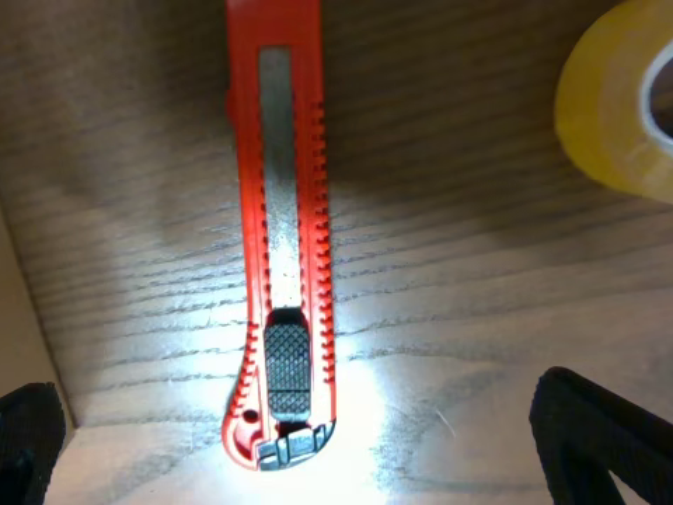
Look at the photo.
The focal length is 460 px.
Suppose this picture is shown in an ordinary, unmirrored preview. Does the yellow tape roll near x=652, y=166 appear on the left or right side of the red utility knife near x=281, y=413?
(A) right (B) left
(A)
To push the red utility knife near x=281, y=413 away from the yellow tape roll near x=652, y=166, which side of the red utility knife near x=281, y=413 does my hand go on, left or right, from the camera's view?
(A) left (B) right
(B)
